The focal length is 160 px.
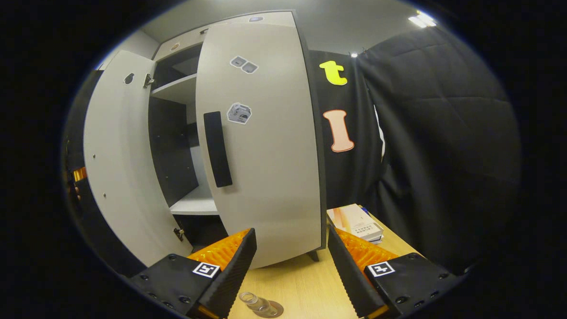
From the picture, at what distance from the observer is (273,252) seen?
15.04 inches

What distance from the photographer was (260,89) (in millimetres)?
296

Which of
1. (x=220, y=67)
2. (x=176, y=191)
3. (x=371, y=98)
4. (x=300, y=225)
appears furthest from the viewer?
(x=371, y=98)

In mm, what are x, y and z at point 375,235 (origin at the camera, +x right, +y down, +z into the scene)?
(373, 351, 472)

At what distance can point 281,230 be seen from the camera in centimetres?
37.6

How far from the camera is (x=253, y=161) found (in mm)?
324

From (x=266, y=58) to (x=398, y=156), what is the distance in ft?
3.08

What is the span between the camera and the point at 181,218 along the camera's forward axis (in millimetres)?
436

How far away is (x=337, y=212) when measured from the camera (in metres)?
0.69

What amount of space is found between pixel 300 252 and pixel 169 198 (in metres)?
0.49

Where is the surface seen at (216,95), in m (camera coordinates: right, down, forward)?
(-0.141, -0.151, 0.272)

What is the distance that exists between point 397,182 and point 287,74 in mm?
990

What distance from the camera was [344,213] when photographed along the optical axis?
673 mm

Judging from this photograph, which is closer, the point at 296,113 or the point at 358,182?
the point at 296,113

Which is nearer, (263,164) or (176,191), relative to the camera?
(263,164)

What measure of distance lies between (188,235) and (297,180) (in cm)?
48.6

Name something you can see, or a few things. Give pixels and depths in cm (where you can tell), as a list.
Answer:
- round brown coaster (270,309)
- pale wood-grain table (310,287)
- long dark bar handle (217,149): 25.7 cm
- white shelf (197,203): 43.8 cm
- cabinet (185,148): 56.8 cm

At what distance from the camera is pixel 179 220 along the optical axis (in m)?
0.42
